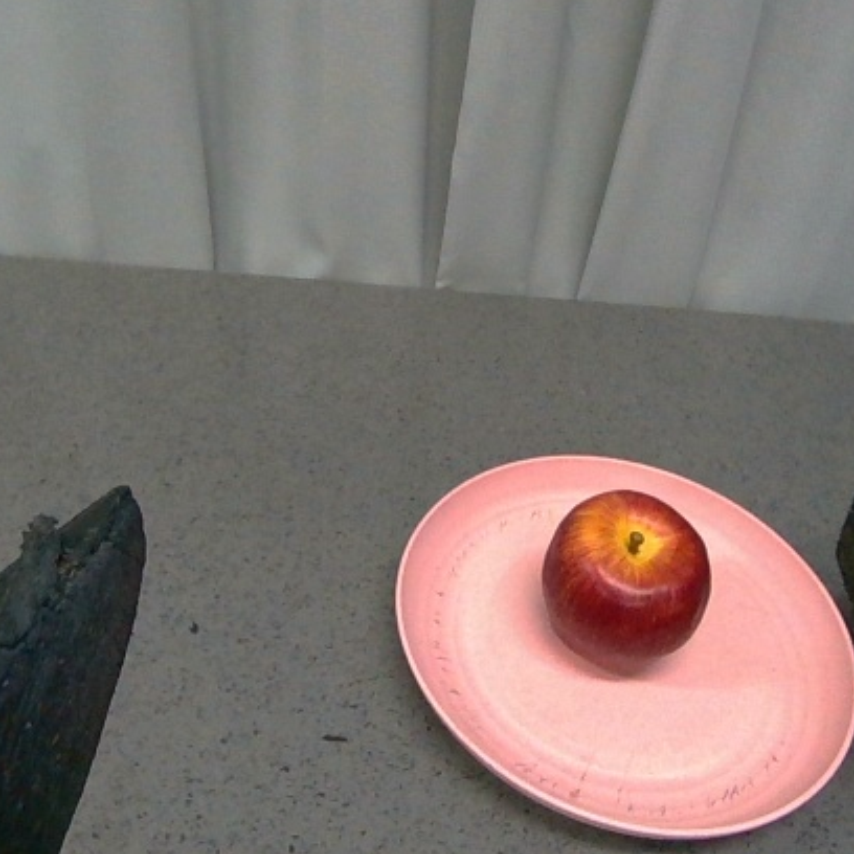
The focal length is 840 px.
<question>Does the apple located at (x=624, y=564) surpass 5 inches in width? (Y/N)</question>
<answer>N.</answer>
